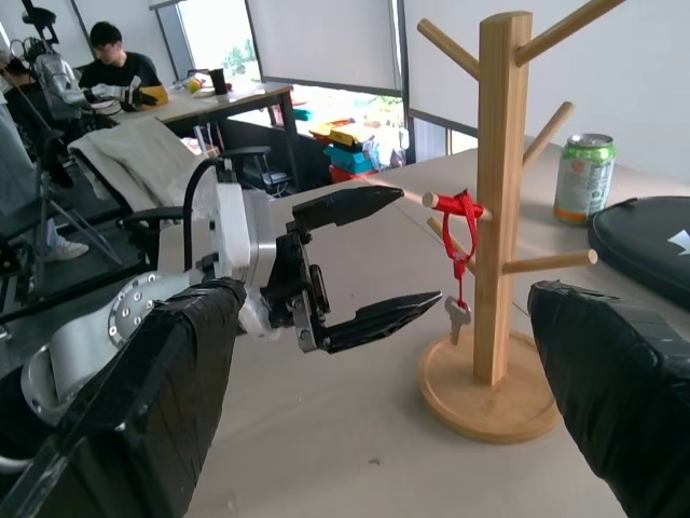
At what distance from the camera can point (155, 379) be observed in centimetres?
6.2

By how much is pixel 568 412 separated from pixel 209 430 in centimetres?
7.2

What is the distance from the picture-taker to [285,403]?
1.247 ft

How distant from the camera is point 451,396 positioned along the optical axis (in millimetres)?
349

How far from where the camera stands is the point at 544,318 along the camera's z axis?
3.70 inches

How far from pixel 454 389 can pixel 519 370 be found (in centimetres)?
5.9

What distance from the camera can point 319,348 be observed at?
0.912 feet

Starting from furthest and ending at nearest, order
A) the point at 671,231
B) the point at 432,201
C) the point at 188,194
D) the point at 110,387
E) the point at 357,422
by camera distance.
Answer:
the point at 671,231 → the point at 357,422 → the point at 188,194 → the point at 432,201 → the point at 110,387

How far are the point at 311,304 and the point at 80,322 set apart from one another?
0.161m

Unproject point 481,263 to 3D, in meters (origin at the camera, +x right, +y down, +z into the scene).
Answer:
(0.099, 0.003, 0.294)

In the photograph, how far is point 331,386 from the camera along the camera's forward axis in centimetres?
38.8

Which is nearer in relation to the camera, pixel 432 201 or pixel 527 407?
pixel 432 201

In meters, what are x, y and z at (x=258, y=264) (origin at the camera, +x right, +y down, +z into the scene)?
(-0.043, 0.003, 0.228)

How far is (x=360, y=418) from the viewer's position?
35.6 centimetres

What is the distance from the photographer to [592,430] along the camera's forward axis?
7.7 centimetres

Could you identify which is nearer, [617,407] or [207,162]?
[617,407]

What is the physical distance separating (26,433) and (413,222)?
1.662 feet

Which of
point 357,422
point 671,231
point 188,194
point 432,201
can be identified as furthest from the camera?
point 671,231

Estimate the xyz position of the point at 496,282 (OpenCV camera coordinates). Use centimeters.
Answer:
(10.9, 1.6, 29.2)

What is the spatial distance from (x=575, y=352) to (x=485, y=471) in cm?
26.5

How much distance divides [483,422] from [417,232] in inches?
12.89

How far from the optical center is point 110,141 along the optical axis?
1.337 metres

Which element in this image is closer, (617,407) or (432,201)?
(617,407)
